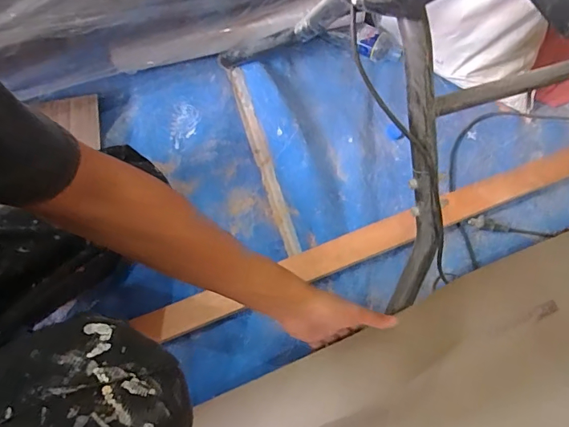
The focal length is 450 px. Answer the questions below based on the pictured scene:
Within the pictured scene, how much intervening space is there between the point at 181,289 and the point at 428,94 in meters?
0.469

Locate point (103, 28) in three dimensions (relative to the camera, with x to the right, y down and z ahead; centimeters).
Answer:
(-29.4, -30.0, 73.2)

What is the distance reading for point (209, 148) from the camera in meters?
0.847

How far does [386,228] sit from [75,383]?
0.588 meters

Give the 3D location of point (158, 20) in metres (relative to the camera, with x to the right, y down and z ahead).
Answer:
(-0.216, -0.332, 0.774)

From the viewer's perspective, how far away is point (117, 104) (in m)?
0.896

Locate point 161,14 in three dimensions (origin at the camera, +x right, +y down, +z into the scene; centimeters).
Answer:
(-20.8, -33.7, 76.5)

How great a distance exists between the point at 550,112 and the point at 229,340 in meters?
0.773

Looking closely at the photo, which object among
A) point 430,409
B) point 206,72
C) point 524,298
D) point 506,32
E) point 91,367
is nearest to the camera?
point 91,367

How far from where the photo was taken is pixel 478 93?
518 millimetres

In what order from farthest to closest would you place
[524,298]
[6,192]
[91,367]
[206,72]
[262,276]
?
[206,72]
[524,298]
[262,276]
[6,192]
[91,367]

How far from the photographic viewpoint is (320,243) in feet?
2.542

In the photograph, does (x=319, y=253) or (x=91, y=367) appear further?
(x=319, y=253)

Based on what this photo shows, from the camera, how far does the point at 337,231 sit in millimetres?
781

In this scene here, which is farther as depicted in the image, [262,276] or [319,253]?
[319,253]

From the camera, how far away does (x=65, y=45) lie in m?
0.721

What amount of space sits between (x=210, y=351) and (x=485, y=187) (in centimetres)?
54.9

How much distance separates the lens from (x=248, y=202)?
2.665 feet

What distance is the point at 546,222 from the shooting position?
79.5 cm

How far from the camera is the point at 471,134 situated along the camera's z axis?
2.874 ft

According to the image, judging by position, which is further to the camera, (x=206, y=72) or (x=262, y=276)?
(x=206, y=72)

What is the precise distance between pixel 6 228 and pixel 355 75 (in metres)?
0.677

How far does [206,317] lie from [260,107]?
0.425 m
